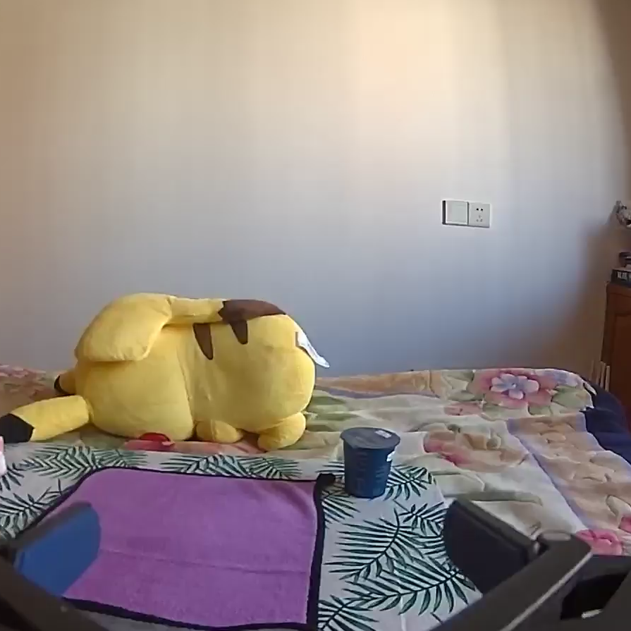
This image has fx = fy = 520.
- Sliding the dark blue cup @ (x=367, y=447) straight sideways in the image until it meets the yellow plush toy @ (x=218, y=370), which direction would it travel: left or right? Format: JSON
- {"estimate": "left"}
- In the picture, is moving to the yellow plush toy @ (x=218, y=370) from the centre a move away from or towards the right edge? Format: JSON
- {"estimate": "away from"}
